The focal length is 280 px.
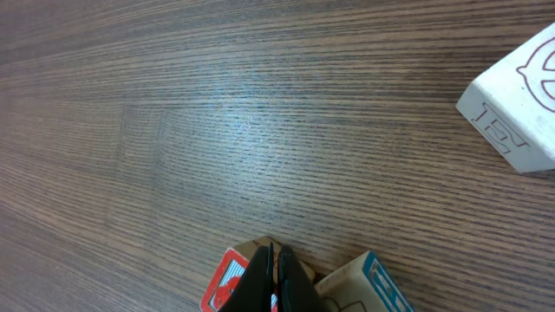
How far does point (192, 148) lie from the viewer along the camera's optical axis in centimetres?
15.9

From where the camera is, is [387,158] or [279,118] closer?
[387,158]

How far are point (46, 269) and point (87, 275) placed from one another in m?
0.049

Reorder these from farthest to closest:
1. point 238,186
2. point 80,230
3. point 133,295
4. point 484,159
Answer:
1. point 80,230
2. point 133,295
3. point 238,186
4. point 484,159

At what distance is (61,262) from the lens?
20.2cm

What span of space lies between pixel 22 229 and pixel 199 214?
0.186 m

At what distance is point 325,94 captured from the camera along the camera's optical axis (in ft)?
0.421

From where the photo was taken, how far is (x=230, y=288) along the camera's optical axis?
10.5 cm

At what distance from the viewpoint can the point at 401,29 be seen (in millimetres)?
117

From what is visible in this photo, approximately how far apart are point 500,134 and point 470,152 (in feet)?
0.061

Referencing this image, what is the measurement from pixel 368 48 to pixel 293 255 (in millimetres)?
92

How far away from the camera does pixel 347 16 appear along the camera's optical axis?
0.127 metres

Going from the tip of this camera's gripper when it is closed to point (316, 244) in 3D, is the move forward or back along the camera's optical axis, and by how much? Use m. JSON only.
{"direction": "forward", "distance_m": 0.028}

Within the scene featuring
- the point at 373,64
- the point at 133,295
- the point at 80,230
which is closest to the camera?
the point at 373,64

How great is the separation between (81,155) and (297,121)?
16.8cm

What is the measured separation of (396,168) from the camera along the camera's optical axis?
0.112 m

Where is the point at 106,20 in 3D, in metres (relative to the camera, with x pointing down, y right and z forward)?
(-0.101, -0.126, 0.208)

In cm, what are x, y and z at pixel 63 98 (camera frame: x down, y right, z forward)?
(-4.6, -16.8, 22.2)

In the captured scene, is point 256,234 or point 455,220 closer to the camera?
point 455,220

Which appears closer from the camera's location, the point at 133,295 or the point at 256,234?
the point at 256,234

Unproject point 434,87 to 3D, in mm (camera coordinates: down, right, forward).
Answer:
(-26, 62, 109)

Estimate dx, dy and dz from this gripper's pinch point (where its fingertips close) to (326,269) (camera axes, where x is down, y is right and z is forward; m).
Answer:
(0.014, 0.022, 0.026)

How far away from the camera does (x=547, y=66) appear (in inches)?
2.80

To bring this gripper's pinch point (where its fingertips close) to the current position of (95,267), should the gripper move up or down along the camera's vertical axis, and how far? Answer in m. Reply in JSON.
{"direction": "down", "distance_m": 0.040}

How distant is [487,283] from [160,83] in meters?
0.188

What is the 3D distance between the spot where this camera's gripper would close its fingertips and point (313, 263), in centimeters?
3.5

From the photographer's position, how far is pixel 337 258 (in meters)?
0.119
